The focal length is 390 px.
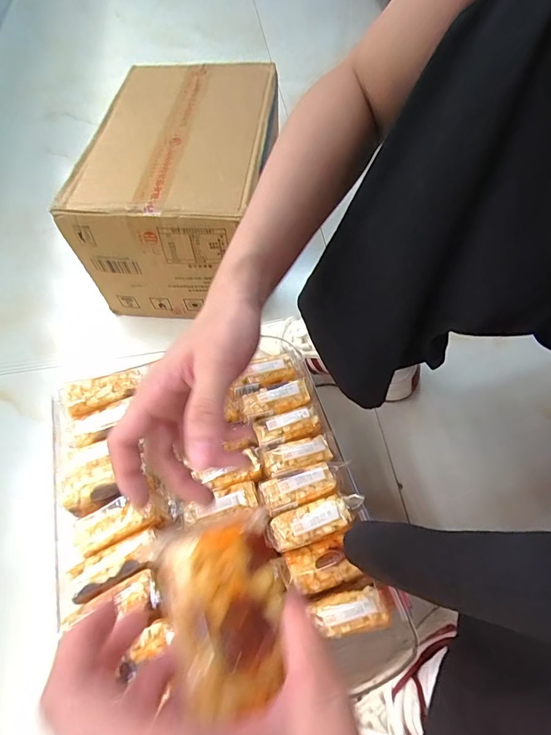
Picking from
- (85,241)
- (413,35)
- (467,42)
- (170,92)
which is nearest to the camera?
(467,42)

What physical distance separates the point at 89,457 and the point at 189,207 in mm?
312

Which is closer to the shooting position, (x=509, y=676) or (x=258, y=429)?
(x=509, y=676)

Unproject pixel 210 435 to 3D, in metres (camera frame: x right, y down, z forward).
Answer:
(-0.032, 0.033, 0.191)

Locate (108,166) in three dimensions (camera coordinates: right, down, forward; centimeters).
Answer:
(-24.3, -29.3, 57.4)

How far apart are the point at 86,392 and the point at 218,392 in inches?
10.49

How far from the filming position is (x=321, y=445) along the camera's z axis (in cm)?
43.3

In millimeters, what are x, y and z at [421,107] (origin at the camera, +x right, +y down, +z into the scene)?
(84, -150, 228)

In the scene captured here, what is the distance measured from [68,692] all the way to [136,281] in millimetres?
519

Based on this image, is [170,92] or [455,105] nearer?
[455,105]

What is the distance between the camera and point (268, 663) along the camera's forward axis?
0.17 meters

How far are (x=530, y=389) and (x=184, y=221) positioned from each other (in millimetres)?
504

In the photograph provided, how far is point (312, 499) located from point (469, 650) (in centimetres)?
17.6

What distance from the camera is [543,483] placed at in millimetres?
505

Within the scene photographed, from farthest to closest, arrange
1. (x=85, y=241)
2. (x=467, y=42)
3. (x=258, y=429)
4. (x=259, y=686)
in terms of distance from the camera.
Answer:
1. (x=85, y=241)
2. (x=258, y=429)
3. (x=467, y=42)
4. (x=259, y=686)

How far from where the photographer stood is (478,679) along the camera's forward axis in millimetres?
240

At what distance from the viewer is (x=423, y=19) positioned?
0.25m

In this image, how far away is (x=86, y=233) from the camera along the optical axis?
0.51 metres

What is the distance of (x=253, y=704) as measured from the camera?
15.7 centimetres

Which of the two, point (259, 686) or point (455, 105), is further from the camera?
point (455, 105)

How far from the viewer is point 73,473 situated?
14.79 inches

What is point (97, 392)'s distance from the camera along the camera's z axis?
407 millimetres

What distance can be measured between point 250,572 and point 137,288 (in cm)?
49.6
